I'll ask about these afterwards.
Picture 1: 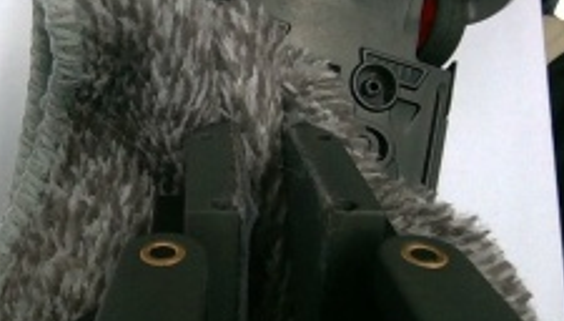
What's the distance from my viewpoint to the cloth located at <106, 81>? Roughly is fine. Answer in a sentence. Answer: Along the camera's viewing axis, the cloth located at <106, 81> is 0.09 m out.
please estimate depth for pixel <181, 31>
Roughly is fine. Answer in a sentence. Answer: Seen from the camera, pixel <181, 31> lies at a depth of 0.09 m.
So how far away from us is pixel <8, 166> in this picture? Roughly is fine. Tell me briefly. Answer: Pixel <8, 166> sits 0.13 m from the camera.
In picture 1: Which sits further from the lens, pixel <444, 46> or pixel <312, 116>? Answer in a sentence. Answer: Of the two, pixel <312, 116> and pixel <444, 46>, the farther is pixel <444, 46>.
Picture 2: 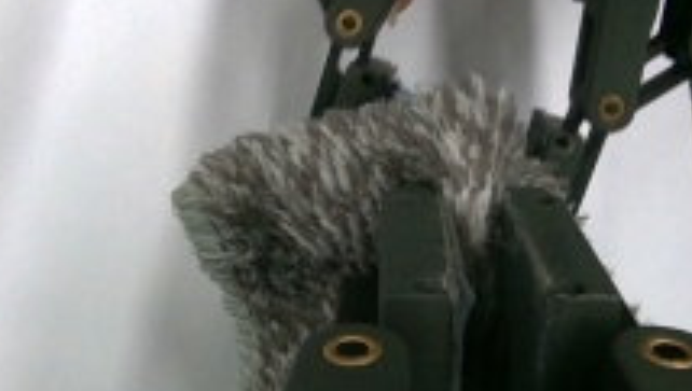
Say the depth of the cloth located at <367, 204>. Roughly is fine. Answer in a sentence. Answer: The cloth located at <367, 204> is at a depth of 0.09 m.
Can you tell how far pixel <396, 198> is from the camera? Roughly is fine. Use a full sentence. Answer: The distance from the camera to pixel <396, 198> comes out to 0.09 m.
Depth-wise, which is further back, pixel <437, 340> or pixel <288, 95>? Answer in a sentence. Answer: In terms of distance to the camera, between pixel <437, 340> and pixel <288, 95> the larger belongs to pixel <288, 95>.
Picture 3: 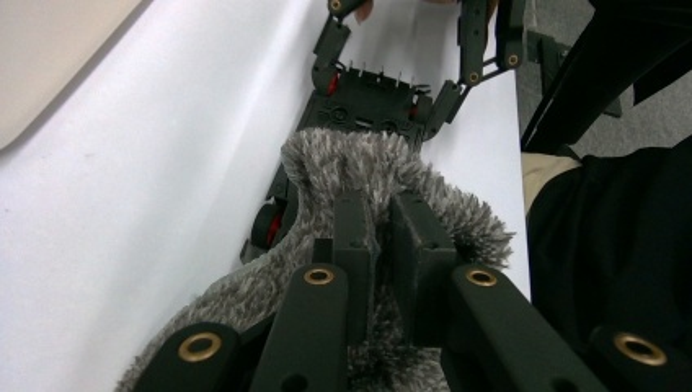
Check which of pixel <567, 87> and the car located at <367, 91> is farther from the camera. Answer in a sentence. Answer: Of the two, pixel <567, 87> and the car located at <367, 91>, the farther is pixel <567, 87>.
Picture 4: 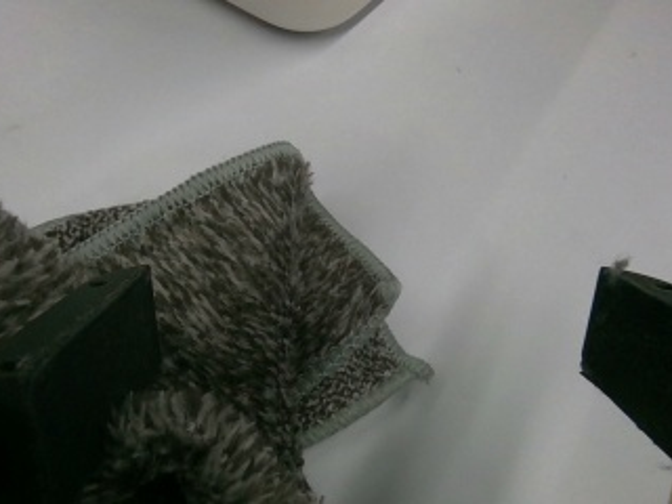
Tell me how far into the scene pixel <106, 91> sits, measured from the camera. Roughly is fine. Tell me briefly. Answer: Pixel <106, 91> appears at a camera distance of 0.18 m.
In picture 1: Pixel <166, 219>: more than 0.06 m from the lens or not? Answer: yes
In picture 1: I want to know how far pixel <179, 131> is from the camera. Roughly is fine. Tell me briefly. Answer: Pixel <179, 131> has a depth from the camera of 0.09 m.
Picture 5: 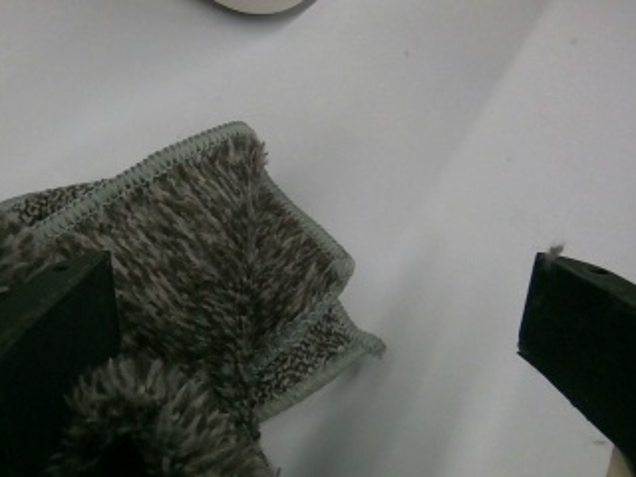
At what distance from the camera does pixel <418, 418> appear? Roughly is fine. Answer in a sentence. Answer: In this image, the depth of pixel <418, 418> is roughly 0.14 m.
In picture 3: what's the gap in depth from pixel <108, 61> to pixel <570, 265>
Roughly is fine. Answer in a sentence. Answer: Compared with pixel <108, 61>, pixel <570, 265> is farther from the lens by 0.07 m.
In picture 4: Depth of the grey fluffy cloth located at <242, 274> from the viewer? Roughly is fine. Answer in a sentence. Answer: The range from the camera to the grey fluffy cloth located at <242, 274> is 0.13 m.
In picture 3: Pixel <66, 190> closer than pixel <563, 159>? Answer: yes
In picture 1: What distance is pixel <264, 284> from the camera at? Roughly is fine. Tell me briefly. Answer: Pixel <264, 284> sits 0.09 m from the camera.
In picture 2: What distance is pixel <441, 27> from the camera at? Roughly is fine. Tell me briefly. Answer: The camera is separated from pixel <441, 27> by 0.21 m.
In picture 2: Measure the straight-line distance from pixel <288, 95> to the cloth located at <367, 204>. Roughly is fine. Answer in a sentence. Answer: Between pixel <288, 95> and the cloth located at <367, 204>, the distance is 0.12 m.
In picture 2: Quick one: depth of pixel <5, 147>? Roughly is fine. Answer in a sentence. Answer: Relative to the camera, pixel <5, 147> sits at a depth of 0.19 m.
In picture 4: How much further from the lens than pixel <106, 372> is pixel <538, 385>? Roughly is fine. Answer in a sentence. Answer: Pixel <538, 385> is farther from the camera than pixel <106, 372> by 0.07 m.
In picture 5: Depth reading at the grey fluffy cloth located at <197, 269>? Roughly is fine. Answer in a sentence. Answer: The depth of the grey fluffy cloth located at <197, 269> is 0.11 m.
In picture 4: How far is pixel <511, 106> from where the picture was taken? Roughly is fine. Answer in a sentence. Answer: The estimated depth of pixel <511, 106> from the camera is 0.20 m.
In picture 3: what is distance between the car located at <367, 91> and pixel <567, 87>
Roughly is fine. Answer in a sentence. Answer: The actual distance between the car located at <367, 91> and pixel <567, 87> is close to 0.37 m.
